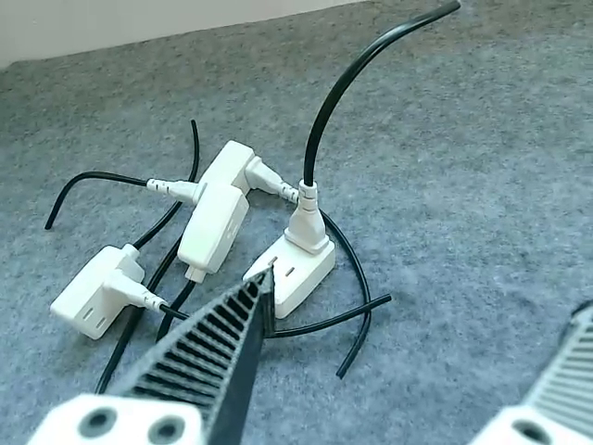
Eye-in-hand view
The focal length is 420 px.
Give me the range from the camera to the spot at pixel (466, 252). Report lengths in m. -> Looks like 0.223 meters.
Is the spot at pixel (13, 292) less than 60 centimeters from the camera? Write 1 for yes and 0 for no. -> 1
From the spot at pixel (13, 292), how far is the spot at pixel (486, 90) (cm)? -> Somewhere around 35.5 centimeters.
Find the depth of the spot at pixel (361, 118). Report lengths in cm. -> It's roughly 30.7 centimeters from the lens.
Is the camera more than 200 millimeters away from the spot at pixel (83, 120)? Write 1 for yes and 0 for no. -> 1
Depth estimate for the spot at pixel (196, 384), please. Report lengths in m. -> That's 0.086 meters.
